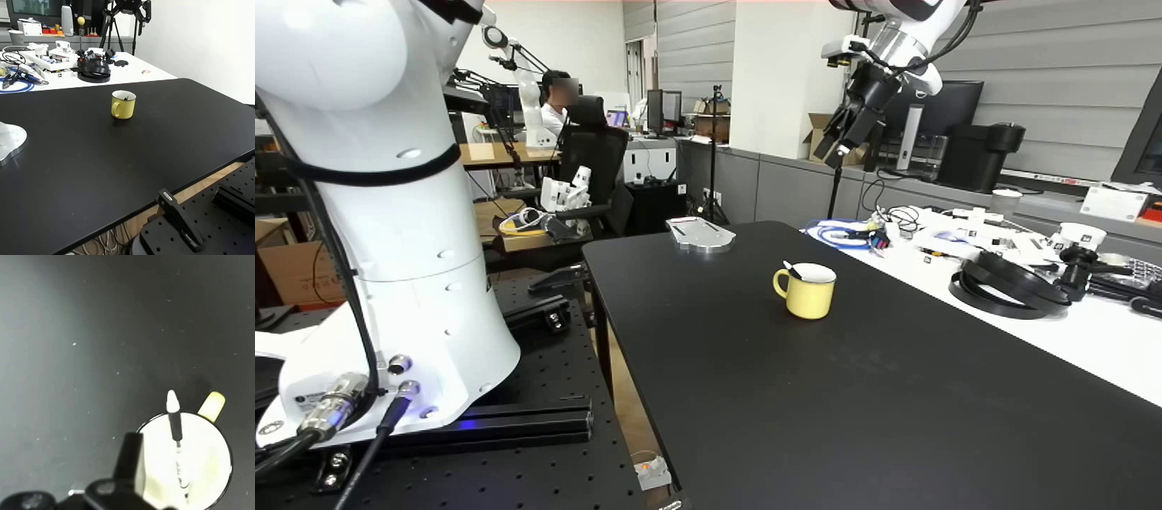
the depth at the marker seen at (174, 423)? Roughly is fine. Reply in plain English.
Estimated at 37 centimetres.
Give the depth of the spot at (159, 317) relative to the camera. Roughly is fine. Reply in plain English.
It's 48 centimetres away.
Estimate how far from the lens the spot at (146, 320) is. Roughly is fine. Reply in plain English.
Around 48 centimetres.
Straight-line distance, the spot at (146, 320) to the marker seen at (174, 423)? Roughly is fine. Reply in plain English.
It comes to 16 centimetres.
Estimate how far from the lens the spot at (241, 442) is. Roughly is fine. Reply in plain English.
Roughly 45 centimetres.
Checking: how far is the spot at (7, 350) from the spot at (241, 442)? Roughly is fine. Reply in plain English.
About 28 centimetres, straight-line.
